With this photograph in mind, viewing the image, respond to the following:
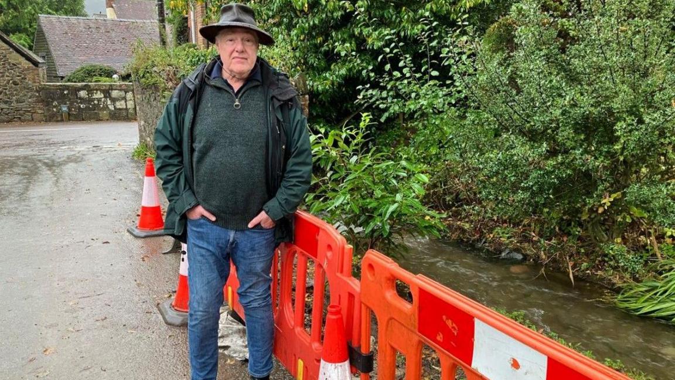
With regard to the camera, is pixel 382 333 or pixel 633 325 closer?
pixel 382 333

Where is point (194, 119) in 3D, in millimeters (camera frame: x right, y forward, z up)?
(-757, 2816, 373)

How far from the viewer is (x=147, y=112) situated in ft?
37.2

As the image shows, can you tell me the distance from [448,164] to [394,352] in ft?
14.3

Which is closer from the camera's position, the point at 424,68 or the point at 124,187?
the point at 424,68

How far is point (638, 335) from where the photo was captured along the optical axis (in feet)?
14.1

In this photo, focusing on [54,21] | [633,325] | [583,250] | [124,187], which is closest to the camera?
[633,325]

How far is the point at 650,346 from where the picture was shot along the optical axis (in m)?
4.13

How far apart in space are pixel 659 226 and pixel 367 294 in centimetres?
390

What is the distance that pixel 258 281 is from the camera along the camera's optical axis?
2.98 m

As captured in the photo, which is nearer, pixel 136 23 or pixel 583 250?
pixel 583 250

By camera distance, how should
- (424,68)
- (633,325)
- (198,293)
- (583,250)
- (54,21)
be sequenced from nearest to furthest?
(198,293) < (633,325) < (583,250) < (424,68) < (54,21)

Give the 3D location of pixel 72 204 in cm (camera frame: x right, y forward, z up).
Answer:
(-383, 770, -22)

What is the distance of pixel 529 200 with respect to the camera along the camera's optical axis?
190 inches

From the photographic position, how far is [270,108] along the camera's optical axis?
2818 mm

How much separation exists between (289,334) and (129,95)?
69.5 feet

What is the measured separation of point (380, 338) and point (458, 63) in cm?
424

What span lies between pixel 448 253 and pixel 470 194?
0.78m

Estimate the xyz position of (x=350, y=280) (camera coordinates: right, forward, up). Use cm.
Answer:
(6, 259, -44)

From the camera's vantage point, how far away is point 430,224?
4023 millimetres

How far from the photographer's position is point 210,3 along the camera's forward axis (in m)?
9.40

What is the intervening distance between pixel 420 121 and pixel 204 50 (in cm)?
432

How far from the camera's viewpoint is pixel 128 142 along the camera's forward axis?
14.8 meters
